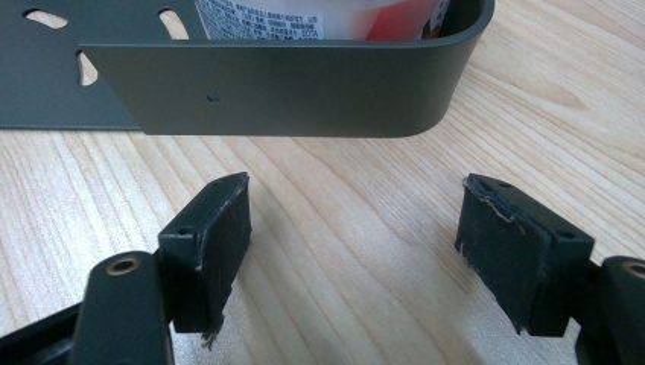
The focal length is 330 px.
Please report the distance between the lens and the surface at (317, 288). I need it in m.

0.097

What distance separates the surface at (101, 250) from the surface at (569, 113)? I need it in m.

0.176

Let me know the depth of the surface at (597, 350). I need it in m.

0.059

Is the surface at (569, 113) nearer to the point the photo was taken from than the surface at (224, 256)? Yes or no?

no

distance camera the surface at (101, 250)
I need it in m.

0.103

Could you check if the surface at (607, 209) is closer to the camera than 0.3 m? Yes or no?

yes

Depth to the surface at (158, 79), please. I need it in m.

0.100

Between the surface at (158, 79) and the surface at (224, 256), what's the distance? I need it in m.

0.063

